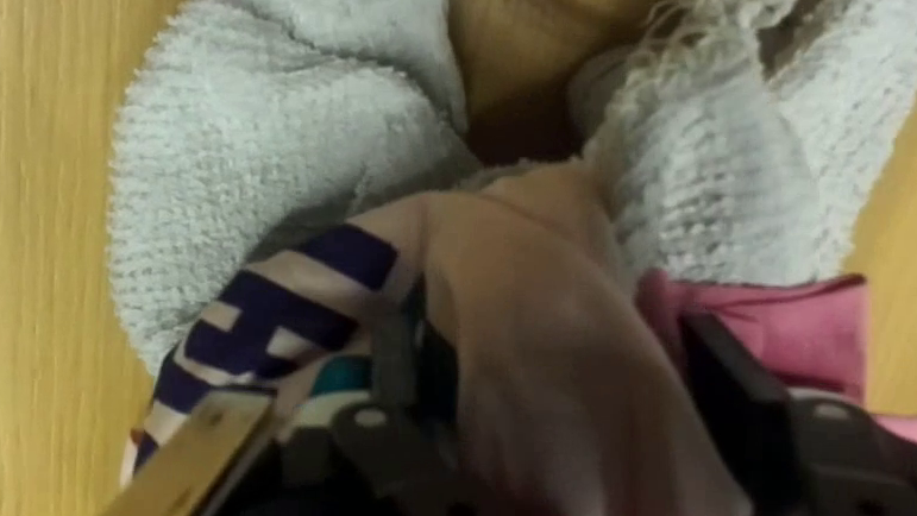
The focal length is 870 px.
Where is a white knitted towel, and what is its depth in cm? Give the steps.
Position in the image: (291, 109)
Opposite edges: (109, 217), (446, 3)
Span in pixels = sqrt((446 - 109)^2 + (217 - 3)^2) = 399 px
True span ≈ 8.9 cm
Depth = focal length * true span / span in pixels = 870 * 8.9 / 399 = 19.4 cm
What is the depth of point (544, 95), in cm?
21.7
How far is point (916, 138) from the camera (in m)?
0.261
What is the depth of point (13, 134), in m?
0.196
